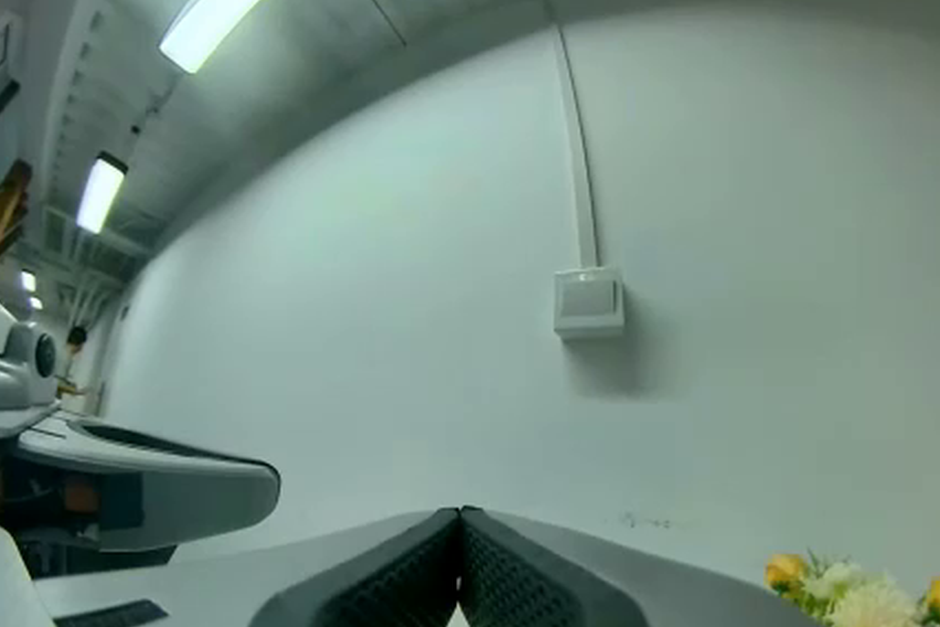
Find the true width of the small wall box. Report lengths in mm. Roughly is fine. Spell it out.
Eighty-three millimetres.
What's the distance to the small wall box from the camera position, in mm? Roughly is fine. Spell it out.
Three hundred ninety-five millimetres.
